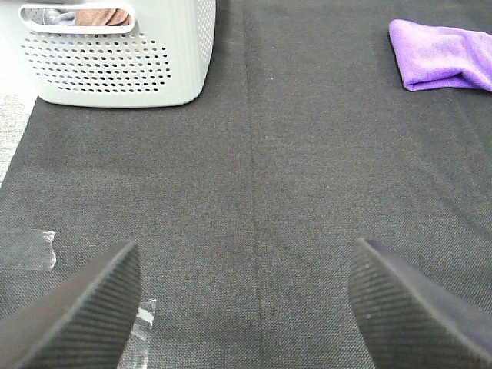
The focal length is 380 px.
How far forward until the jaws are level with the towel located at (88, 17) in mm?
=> Roughly 281 mm ahead of the tips.
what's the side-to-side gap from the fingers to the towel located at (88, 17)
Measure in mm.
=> Should be 141 mm left.
